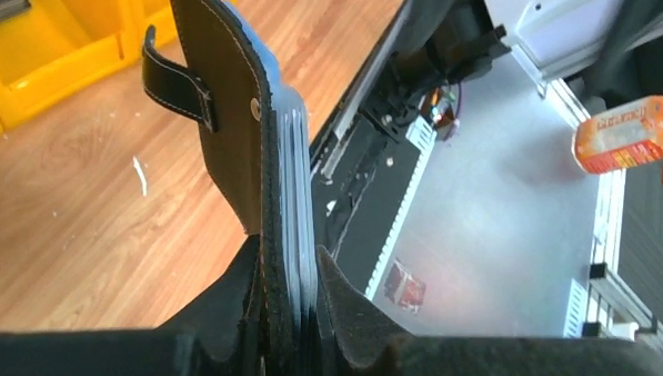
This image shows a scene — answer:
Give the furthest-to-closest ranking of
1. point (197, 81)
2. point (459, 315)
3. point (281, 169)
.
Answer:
1. point (459, 315)
2. point (197, 81)
3. point (281, 169)

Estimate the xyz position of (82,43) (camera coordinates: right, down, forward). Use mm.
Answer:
(-207, -119, 381)

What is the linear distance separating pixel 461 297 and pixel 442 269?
0.144ft

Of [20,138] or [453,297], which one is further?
[453,297]

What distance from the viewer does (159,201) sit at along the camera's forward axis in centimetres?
39.3

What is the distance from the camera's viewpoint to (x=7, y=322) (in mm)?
306

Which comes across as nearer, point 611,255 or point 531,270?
point 531,270

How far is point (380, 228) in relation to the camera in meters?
0.54

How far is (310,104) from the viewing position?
1.721ft

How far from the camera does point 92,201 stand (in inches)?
14.14

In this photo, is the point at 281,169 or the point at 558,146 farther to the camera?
the point at 558,146

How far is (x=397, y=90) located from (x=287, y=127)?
0.52 m

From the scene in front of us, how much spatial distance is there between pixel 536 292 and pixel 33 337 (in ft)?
2.46

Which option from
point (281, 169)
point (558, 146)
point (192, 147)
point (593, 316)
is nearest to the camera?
point (281, 169)

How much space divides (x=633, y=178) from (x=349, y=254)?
11.043 feet

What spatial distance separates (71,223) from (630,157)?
2.740 feet

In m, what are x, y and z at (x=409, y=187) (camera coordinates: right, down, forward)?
(0.092, -0.001, 0.590)

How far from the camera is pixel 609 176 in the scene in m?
0.96

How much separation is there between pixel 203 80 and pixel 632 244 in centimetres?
339.1

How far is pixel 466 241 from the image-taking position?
632mm

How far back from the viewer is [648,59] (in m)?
2.33

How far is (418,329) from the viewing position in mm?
540

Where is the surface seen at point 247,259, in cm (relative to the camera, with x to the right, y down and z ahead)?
(-2.1, 1.8, 11.8)
